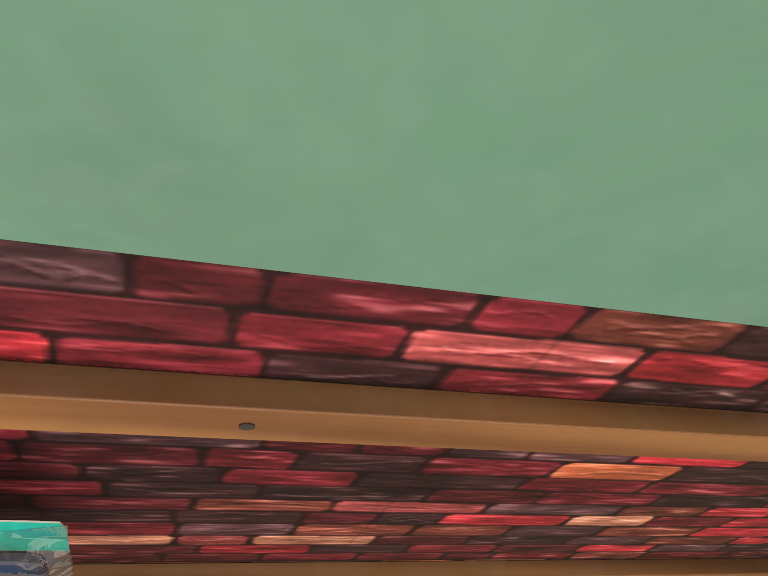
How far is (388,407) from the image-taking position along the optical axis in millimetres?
320

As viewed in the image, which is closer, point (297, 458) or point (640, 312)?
point (640, 312)

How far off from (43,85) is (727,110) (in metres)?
0.18

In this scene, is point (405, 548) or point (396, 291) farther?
point (405, 548)

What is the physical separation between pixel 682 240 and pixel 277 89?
0.496 feet

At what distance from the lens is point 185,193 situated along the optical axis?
0.21 metres

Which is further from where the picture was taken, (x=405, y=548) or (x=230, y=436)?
(x=405, y=548)

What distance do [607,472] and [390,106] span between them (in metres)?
0.35

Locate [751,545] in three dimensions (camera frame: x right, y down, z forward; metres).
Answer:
(0.351, 0.246, 0.687)

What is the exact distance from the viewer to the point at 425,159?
0.20 meters

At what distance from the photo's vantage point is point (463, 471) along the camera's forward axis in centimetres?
43.7

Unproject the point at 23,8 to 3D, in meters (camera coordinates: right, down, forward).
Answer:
(-0.078, -0.060, 0.155)

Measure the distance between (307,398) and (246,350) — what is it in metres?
0.04

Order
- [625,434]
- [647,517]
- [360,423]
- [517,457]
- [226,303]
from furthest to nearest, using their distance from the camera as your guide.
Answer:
[647,517] > [517,457] > [625,434] > [360,423] > [226,303]

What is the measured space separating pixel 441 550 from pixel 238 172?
0.48 metres

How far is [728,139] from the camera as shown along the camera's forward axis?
0.682ft

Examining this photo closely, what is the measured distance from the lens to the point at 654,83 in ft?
0.62

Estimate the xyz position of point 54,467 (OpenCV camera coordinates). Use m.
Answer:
(-0.173, 0.094, 0.378)

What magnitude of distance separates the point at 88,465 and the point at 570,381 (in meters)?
0.25

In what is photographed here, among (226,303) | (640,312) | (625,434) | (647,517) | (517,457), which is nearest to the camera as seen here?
(226,303)

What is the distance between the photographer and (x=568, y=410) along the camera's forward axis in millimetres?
350

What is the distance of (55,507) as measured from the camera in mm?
432

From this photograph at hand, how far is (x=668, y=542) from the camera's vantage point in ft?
2.12
